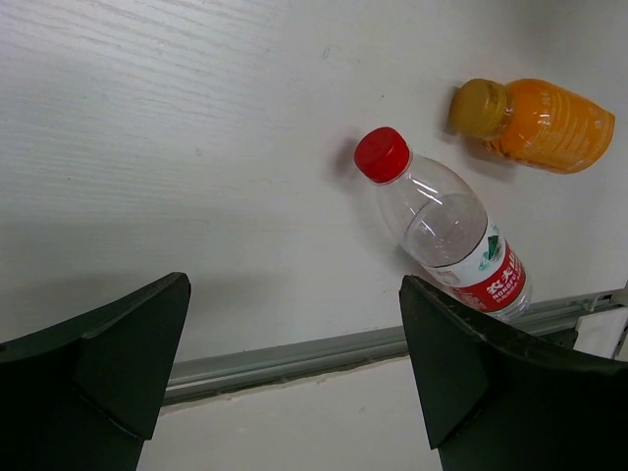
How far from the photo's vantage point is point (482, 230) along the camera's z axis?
269 millimetres

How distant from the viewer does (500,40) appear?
0.305m

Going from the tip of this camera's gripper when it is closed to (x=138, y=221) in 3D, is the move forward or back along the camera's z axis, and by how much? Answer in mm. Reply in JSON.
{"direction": "forward", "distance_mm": 54}

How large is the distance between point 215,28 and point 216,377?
0.710 feet

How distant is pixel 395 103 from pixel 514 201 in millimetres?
196

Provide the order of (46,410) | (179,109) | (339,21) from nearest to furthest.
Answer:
1. (46,410)
2. (179,109)
3. (339,21)

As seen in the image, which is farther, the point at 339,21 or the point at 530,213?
the point at 530,213

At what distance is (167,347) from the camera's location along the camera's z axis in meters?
0.129

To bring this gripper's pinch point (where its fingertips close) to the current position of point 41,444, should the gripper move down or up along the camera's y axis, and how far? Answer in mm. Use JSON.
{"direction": "down", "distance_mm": 22}

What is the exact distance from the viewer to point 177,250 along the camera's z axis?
0.720 ft

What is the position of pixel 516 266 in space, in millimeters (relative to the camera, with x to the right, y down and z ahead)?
(168, 22, 306)

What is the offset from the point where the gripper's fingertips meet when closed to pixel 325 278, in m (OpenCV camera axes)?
(0.019, 0.012, 0.135)

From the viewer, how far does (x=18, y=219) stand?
175mm

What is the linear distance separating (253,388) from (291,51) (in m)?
0.227

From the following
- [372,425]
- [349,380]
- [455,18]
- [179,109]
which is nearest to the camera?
[179,109]

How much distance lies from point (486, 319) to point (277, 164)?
16.6 centimetres

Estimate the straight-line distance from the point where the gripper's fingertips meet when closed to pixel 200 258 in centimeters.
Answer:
9.8

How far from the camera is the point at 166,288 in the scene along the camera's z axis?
5.03 inches

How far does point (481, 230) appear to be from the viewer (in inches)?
10.56

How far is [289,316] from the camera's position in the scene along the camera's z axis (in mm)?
277

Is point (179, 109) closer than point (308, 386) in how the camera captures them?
Yes

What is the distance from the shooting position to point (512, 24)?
12.05 inches

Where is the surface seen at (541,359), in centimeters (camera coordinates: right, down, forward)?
(4.2, 2.1, 6.8)

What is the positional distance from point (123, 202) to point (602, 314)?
28.42 inches

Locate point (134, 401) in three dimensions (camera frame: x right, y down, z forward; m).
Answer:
(-0.048, 0.045, 0.106)

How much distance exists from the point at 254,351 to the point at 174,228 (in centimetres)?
11.2
